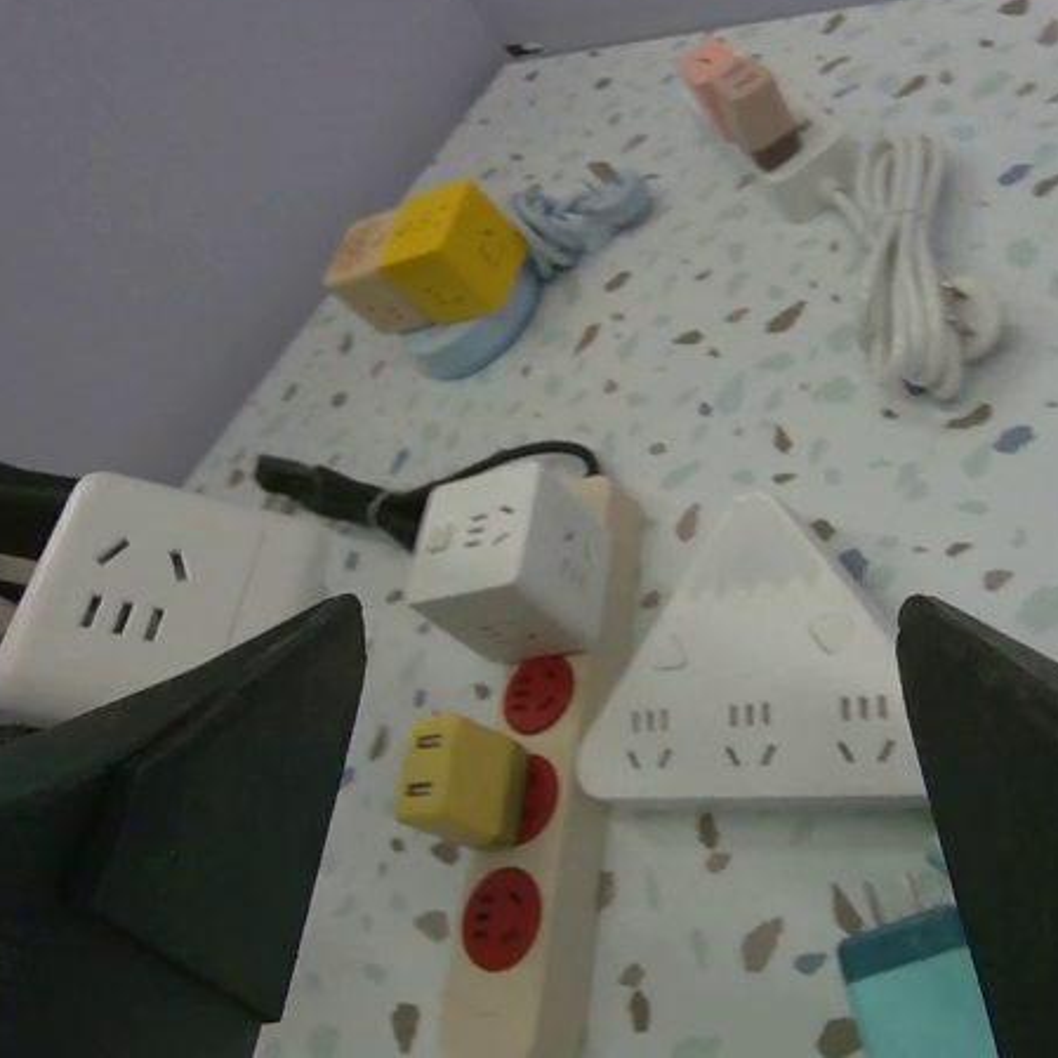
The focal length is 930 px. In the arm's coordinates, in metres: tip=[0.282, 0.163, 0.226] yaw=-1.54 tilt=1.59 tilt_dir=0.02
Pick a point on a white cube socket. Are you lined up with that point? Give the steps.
White cube socket: at (512, 552)
Where the gripper would land if lowered straight down: (1015, 941)
Error right in the picture ≈ -0.126 m
Error up in the picture ≈ 0.138 m
Picture right, in the arm's axes = (cos(yaw), sin(yaw)) = (cos(-1.54), sin(-1.54)) = (0.031, -1.000)
Picture up, in the arm's axes = (-sin(yaw), cos(yaw)) = (1.000, 0.031)
Move = error right × picture right + error up × picture up = -0.126 × (0.031, -1.000) + 0.138 × (1.000, 0.031) = (0.134, 0.130) m
Goal = tip + move = (0.282, 0.163) + (0.134, 0.130) = (0.416, 0.293) m
Length of the move = √(0.134² + 0.130²) = 0.187 m
Lined up (within 0.02 m)? 0.187 ≥ 0.02, so no
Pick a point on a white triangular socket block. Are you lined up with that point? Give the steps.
White triangular socket block: at (757, 698)
Where the gripper would land if lowered straight down: (1015, 941)
Error right in the picture ≈ -0.059 m
Error up in the picture ≈ 0.082 m
Picture right, in the arm's axes = (cos(yaw), sin(yaw)) = (cos(-1.54), sin(-1.54)) = (0.031, -1.000)
Picture up, in the arm's axes = (-sin(yaw), cos(yaw)) = (1.000, 0.031)
Move = error right × picture right + error up × picture up = -0.059 × (0.031, -1.000) + 0.082 × (1.000, 0.031) = (0.080, 0.062) m
Goal = tip + move = (0.282, 0.163) + (0.080, 0.062) = (0.362, 0.225) m
Length of the move = √(0.080² + 0.062²) = 0.101 m
Lined up (within 0.02 m)? 0.101 ≥ 0.02, so no
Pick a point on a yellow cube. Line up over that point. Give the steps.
Yellow cube: at (460, 792)
Where the gripper would land if lowered straight down: (1015, 941)
Error right in the picture ≈ -0.163 m
Error up in the picture ≈ 0.059 m
Picture right, in the arm's axes = (cos(yaw), sin(yaw)) = (cos(-1.54), sin(-1.54)) = (0.031, -1.000)
Picture up, in the arm's axes = (-sin(yaw), cos(yaw)) = (1.000, 0.031)
Move = error right × picture right + error up × picture up = -0.163 × (0.031, -1.000) + 0.059 × (1.000, 0.031) = (0.054, 0.165) m
Goal = tip + move = (0.282, 0.163) + (0.054, 0.165) = (0.336, 0.328) m
Length of the move = √(0.054² + 0.165²) = 0.174 m
Already lined up (within 0.02 m)? 0.174 ≥ 0.02, so no
